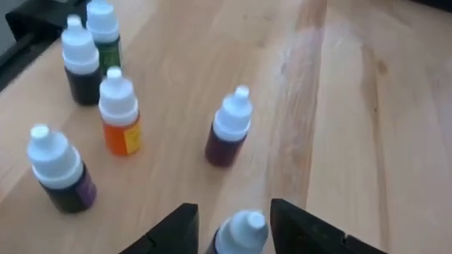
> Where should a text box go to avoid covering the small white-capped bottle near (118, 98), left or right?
right
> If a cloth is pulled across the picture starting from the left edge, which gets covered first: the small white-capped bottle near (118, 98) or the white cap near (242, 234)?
the small white-capped bottle
